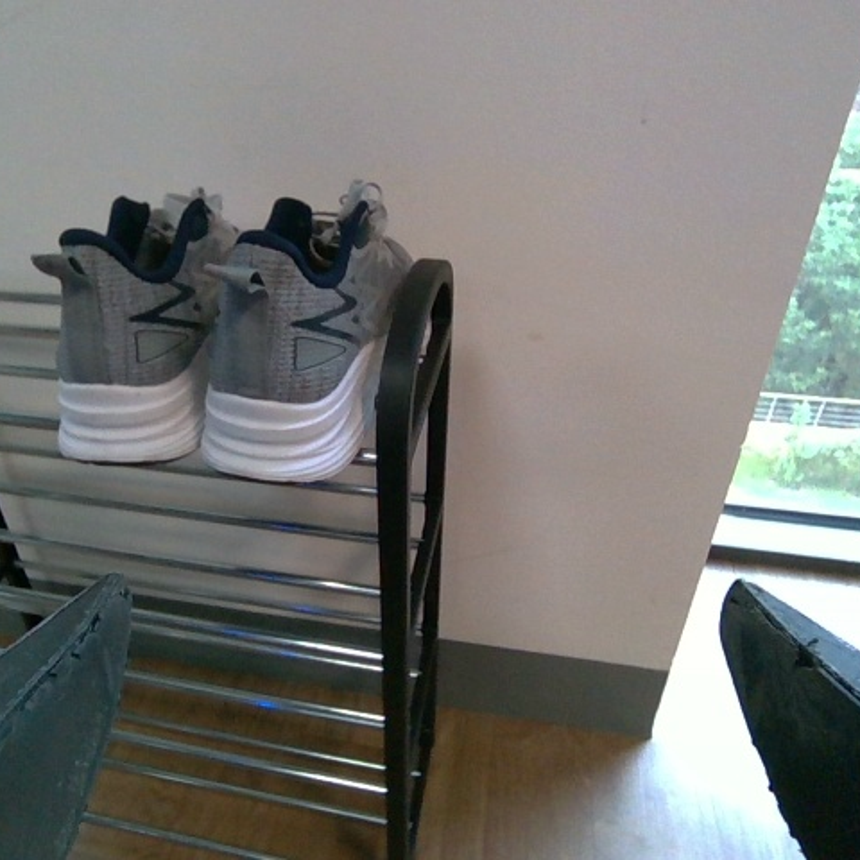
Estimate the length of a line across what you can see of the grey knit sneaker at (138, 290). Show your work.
Actual size ≈ 13.8 cm
Opposite edges: (130, 200), (154, 459)
Size in pixels = √((154 - 130)² + (459 - 200)²) = 260 px
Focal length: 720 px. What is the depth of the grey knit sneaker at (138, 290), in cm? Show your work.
Distance from the camera = focal length × actual size / size in pixels = 720 × 13.8 / 260 = 38.2 cm
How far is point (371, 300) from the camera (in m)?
0.360
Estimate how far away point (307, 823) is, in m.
0.756
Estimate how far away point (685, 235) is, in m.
0.497
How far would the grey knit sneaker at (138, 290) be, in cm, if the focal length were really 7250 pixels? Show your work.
Distance from the camera = focal length × actual size / size in pixels = 7250 × 13.8 / 260 = 384.8 cm
